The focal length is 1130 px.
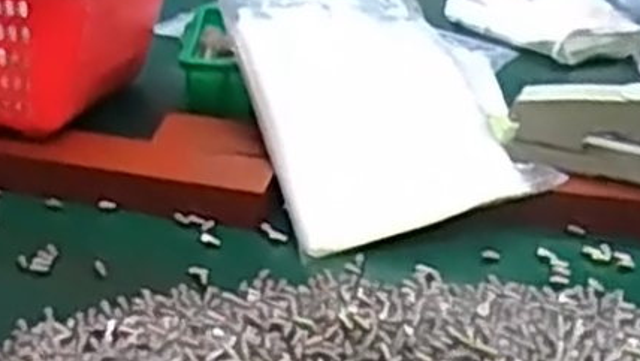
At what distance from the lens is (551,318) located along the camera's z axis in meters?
0.55

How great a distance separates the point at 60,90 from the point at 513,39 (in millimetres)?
384

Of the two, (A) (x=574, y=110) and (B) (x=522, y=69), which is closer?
(A) (x=574, y=110)

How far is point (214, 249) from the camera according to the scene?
616 millimetres

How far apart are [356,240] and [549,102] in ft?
0.47

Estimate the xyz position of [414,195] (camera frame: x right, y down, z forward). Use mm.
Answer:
(53, 9, 636)

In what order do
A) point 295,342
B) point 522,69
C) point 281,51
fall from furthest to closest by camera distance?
point 522,69, point 281,51, point 295,342

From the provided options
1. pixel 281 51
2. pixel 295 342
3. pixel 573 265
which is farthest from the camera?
pixel 281 51

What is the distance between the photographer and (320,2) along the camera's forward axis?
2.366ft

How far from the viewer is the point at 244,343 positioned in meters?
0.51

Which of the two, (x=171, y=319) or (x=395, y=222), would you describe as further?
(x=395, y=222)

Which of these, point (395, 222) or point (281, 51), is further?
point (281, 51)

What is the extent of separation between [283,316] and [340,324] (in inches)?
1.10

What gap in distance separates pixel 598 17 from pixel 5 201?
1.641ft

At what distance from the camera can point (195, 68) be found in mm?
715

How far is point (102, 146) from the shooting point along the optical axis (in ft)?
2.19

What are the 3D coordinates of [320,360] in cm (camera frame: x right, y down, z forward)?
(0.0, 8.2, 51.6)

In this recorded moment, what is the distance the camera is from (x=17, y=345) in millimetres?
520

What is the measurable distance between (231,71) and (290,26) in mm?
47

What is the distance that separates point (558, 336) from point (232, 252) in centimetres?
18.4

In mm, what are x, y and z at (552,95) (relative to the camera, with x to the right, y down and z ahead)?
(136, -50, 668)

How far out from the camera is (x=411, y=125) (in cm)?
67.0

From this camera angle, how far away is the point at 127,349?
497 millimetres
